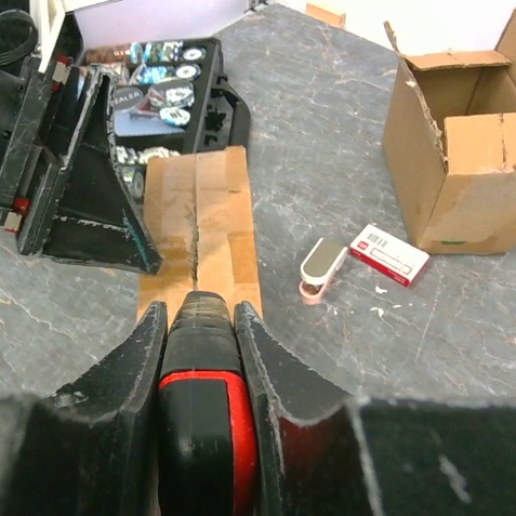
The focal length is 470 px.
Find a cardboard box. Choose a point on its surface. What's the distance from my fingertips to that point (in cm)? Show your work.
Where the fingertips would meet: at (203, 310), depth ≈ 15.0 cm
Cardboard box: at (495, 118), depth ≈ 38.1 cm
Ahead = object depth - fingertip depth = 38.1 - 15.0 = 23.1 cm
Right of the fingertips ≈ 23.7 cm
Down from the fingertips ≈ -13.1 cm
Distance = sqrt(ahead^2 + right^2 + down^2) = sqrt(23.1^2 + 23.7^2 + (-13.1)^2) = 35.6 cm
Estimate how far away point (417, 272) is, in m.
0.453
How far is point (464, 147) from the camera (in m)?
0.383
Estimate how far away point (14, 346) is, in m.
0.474
